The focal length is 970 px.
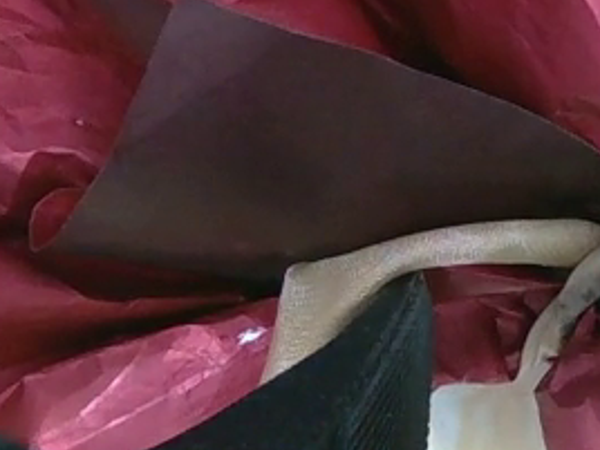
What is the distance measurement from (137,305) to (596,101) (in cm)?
7.0

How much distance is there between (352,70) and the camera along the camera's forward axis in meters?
0.114

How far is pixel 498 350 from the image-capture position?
0.148 m

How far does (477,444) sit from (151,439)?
0.267ft

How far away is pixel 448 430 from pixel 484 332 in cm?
6.0

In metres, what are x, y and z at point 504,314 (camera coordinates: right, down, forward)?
(0.031, 0.014, 0.145)

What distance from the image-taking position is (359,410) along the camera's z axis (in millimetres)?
90

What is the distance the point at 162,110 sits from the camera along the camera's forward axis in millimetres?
116

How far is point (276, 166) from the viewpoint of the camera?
125 mm

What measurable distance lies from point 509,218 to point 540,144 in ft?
0.051

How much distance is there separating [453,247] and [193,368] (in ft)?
0.130

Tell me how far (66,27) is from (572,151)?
0.241ft

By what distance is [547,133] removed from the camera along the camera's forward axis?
0.124 metres

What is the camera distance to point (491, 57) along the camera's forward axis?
0.438 feet

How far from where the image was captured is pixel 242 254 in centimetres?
13.8

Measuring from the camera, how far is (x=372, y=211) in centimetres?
13.4

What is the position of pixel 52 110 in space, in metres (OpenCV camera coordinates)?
(-0.033, -0.016, 0.146)

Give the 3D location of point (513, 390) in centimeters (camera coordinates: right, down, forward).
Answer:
(4.5, 3.5, 20.0)
